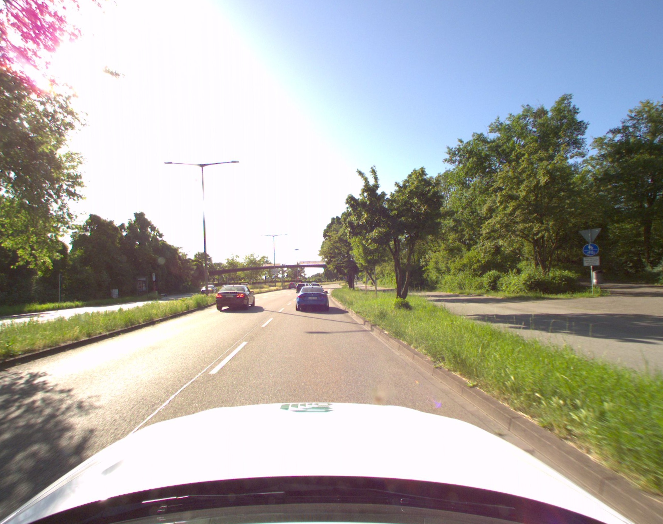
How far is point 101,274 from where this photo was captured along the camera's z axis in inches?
1557

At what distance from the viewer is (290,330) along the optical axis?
10.4 meters

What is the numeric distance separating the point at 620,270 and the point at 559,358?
104 ft

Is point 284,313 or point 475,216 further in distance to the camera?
point 475,216

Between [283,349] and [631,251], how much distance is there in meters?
33.9

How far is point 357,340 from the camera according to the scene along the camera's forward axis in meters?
8.70

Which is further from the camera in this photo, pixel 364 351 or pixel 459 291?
pixel 459 291

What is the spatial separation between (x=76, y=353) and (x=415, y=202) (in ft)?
37.2

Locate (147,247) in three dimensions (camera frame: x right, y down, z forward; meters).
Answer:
(-30.82, -2.45, 51.02)

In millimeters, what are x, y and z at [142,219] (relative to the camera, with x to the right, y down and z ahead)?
(-31754, -7071, 51280)

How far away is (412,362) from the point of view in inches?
248

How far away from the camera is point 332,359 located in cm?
643

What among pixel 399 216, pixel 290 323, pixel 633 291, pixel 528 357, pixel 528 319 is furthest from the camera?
pixel 633 291

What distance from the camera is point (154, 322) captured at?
1192cm

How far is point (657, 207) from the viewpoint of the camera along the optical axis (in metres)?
22.6

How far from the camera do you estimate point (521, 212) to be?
62.8 feet

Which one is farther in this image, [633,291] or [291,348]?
[633,291]

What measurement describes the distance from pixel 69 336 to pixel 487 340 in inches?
380

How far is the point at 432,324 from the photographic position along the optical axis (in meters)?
8.89

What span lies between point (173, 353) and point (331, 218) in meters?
46.3

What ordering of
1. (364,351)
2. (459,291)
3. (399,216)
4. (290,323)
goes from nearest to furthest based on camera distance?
(364,351) < (290,323) < (399,216) < (459,291)

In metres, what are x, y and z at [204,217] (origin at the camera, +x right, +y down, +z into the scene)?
(-11.17, -3.78, 27.13)

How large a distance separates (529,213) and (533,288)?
14.2ft
